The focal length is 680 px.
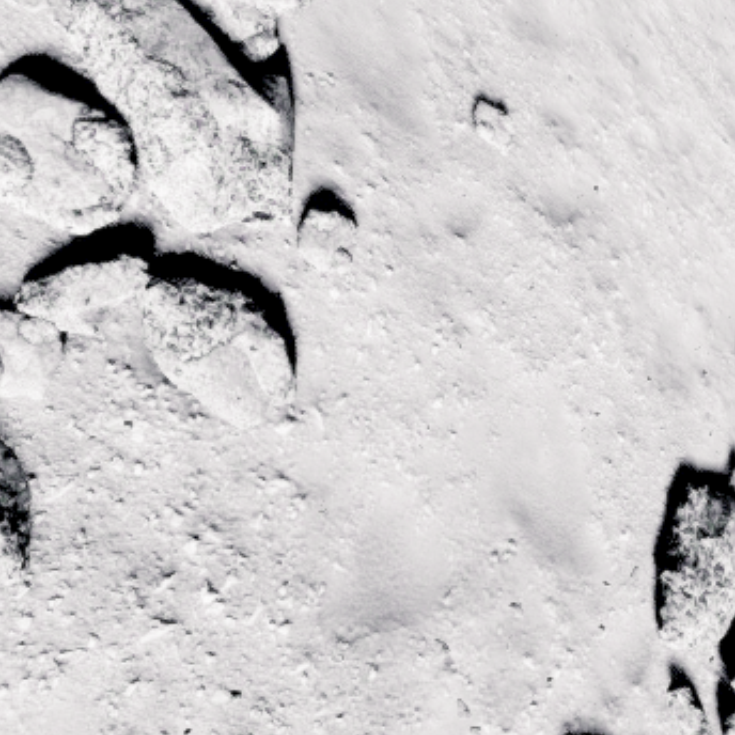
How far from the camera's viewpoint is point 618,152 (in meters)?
7.63

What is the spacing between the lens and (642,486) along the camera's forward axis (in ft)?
22.2

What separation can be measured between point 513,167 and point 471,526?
3464 mm

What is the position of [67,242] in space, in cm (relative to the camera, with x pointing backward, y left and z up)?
(-427, 183, 79)

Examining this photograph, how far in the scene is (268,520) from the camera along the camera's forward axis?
4685 mm

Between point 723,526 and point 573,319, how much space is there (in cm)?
258

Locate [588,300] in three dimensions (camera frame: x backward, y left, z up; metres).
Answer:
(-6.86, -2.28, 0.71)

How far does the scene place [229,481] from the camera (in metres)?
4.59

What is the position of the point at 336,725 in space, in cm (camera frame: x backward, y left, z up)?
(-472, 17, -219)

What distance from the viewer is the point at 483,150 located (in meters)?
6.42

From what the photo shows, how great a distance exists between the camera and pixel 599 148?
7.45 metres

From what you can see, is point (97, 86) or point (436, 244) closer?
point (97, 86)

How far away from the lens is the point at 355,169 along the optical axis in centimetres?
555

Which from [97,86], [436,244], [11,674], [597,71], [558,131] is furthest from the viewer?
[597,71]

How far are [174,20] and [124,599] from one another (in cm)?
360

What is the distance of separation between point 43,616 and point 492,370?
3.66 m

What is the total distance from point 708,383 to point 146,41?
267 inches

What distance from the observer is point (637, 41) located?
829 centimetres

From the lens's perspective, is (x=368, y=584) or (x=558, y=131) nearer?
(x=368, y=584)

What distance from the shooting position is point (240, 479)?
463 centimetres

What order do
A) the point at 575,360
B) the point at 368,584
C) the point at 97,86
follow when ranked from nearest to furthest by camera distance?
the point at 97,86 → the point at 368,584 → the point at 575,360

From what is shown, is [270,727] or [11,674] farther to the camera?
[270,727]

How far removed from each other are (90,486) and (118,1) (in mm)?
3004
